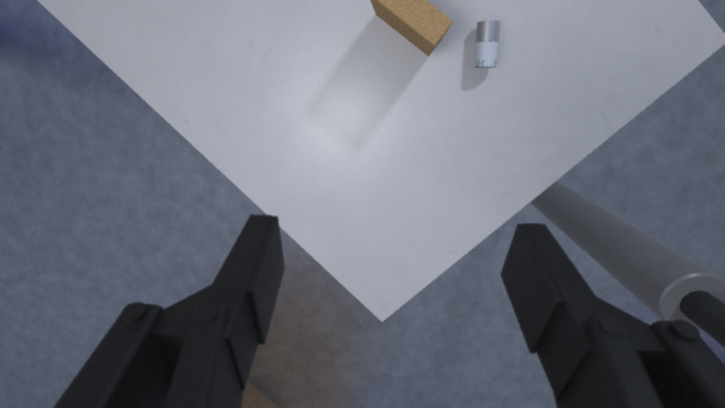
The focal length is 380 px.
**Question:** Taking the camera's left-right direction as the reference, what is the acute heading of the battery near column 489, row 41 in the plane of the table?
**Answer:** 90 degrees

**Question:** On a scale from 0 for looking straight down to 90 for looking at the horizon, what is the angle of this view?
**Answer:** 18 degrees

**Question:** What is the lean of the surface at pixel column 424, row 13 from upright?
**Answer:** 90 degrees

